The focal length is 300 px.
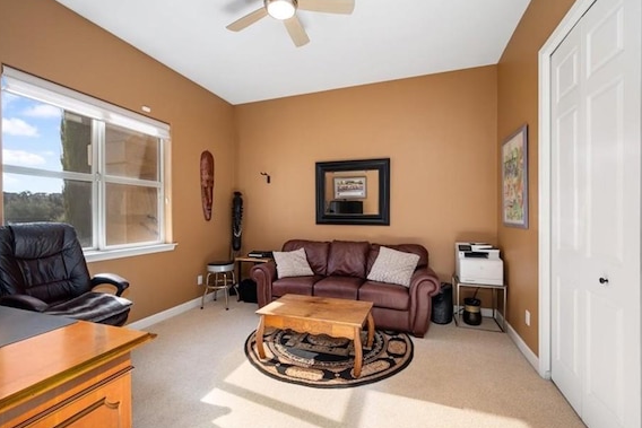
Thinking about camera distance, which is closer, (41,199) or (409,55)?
(41,199)

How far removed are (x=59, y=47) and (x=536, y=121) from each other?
398cm

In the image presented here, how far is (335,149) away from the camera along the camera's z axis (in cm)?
426

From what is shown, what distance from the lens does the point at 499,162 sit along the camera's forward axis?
11.3ft

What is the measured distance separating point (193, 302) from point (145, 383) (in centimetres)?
182

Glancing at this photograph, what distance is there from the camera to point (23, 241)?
213 cm

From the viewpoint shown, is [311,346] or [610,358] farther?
[311,346]

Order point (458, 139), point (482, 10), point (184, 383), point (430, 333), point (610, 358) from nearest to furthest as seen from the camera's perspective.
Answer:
point (610, 358) → point (184, 383) → point (482, 10) → point (430, 333) → point (458, 139)

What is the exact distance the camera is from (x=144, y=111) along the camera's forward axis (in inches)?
128

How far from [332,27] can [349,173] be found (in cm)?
182

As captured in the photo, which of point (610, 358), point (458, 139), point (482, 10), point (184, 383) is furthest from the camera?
point (458, 139)

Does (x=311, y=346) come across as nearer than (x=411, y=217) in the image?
Yes

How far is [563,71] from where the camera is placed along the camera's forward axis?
2.03m

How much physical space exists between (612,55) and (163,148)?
13.2 ft

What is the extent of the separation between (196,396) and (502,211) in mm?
3385

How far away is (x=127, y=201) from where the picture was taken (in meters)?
3.25

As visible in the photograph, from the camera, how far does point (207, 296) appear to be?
4172 millimetres

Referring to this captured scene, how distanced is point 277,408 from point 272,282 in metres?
1.75

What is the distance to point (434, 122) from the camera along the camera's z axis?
12.5ft

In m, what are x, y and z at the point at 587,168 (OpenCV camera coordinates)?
(1.55, -0.26, 1.74)

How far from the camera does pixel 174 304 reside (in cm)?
362

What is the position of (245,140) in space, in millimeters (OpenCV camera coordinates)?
(-1212, -1180, 4747)

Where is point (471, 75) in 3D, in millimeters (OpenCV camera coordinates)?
(1839, -1696, 3640)
